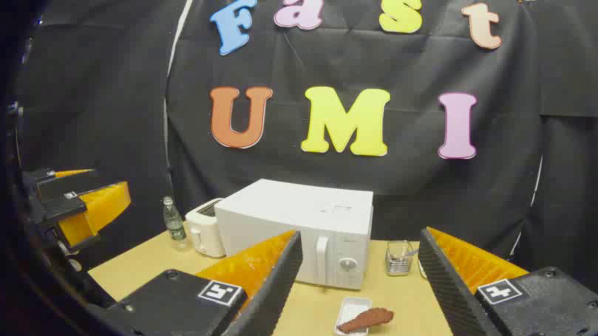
Query: Camera distance of the white toaster at (205, 228)? Roughly is fine.
Result: around 68 cm
Query: Please report the distance between the lens and the small bottle at (174, 221). Roughly is fine.
Result: around 68 cm
Query: Which sits closer to the camera, point (250, 83) or the white microwave at (301, 224), in this frame?
Result: the white microwave at (301, 224)
Query: For this photo, is point (368, 216) or point (260, 3) closer to the camera?
Result: point (368, 216)
Query: What's the camera's distance to point (514, 194)? Roughly is fine.
Result: around 74 cm
Query: please estimate depth for point (401, 252)
Roughly is fine.
Result: around 64 cm
Query: What distance is point (364, 68) from the camera at? Roughly is fine.
Result: around 89 cm
Query: Report the depth value at point (186, 236). Roughly is fine.
Result: around 74 cm
